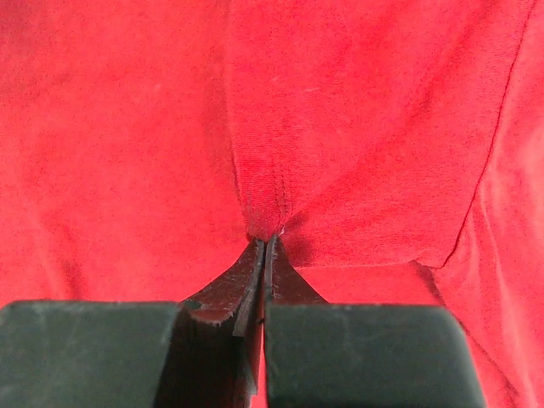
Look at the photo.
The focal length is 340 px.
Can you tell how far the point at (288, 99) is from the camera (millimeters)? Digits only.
156
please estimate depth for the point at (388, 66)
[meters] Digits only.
0.154
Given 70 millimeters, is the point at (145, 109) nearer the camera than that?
no
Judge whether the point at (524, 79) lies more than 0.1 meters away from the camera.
yes
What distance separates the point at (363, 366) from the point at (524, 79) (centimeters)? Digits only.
18.4
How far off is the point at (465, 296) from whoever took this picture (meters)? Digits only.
0.199
